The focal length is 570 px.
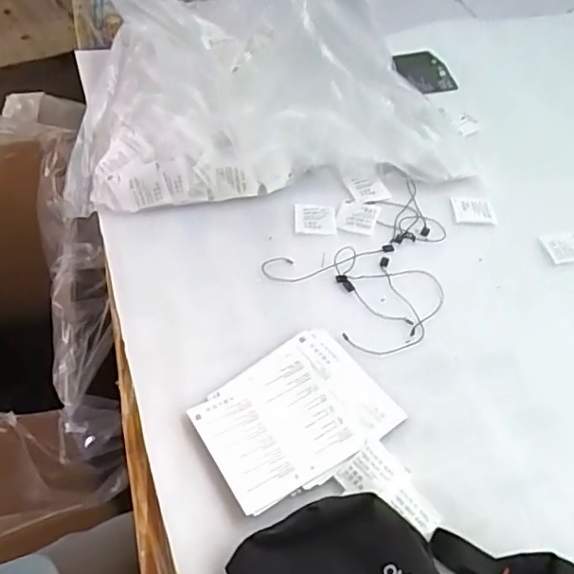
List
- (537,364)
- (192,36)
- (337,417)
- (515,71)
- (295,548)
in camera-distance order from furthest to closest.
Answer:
(515,71) > (192,36) > (537,364) > (337,417) > (295,548)

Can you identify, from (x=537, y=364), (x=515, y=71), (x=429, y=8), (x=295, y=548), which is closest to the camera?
(x=295, y=548)

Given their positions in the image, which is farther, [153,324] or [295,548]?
[153,324]

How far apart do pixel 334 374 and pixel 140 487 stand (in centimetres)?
16.8

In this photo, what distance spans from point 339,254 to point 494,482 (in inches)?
9.39

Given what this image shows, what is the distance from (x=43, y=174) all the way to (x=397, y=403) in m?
0.687

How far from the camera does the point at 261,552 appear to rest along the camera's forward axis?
346 millimetres

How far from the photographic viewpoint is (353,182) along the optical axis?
62.2 centimetres

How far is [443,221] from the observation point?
598 millimetres

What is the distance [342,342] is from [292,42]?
309mm

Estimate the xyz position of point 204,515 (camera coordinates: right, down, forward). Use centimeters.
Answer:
(-5.6, 15.4, 38.7)

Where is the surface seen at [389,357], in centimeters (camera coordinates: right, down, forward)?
(8.6, 5.9, 47.9)

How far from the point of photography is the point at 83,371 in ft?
2.061

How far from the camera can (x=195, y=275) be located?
0.535m

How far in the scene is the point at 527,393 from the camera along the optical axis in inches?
18.70

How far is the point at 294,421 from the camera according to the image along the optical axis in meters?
0.428

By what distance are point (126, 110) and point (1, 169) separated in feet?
1.449

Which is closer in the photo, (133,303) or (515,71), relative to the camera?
(133,303)

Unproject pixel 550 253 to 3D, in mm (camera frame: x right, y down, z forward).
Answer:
(263, -34, 571)

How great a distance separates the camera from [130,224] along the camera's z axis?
57.4cm

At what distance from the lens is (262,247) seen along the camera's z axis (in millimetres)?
553

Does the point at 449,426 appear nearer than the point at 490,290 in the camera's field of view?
Yes

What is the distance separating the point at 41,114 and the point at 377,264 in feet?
3.290
